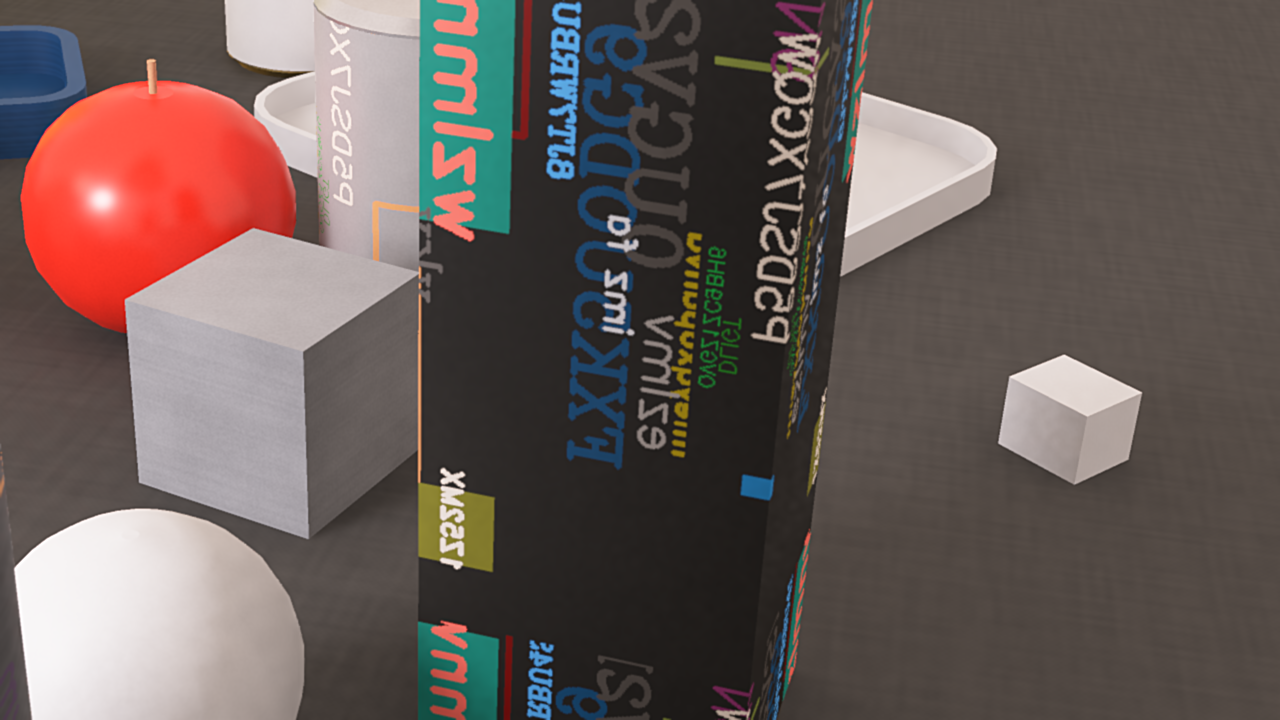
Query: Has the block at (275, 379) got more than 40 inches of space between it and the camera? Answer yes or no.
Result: No.
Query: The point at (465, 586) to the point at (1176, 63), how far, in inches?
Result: 24.9
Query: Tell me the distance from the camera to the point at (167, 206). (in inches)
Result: 21.5
